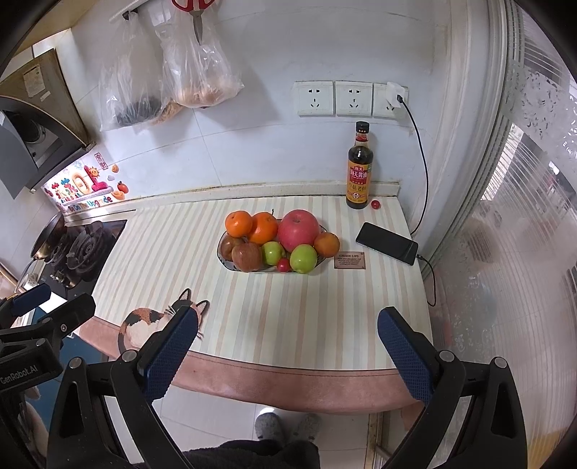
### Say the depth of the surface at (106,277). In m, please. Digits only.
0.570

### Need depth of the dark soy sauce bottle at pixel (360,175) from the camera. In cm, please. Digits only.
51.3

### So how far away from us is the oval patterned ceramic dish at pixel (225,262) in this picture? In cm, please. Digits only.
51.6

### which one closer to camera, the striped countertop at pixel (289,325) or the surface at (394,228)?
striped countertop at pixel (289,325)

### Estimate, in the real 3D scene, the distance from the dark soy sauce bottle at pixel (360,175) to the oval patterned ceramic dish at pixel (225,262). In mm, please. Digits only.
388

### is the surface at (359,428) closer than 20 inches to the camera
No.

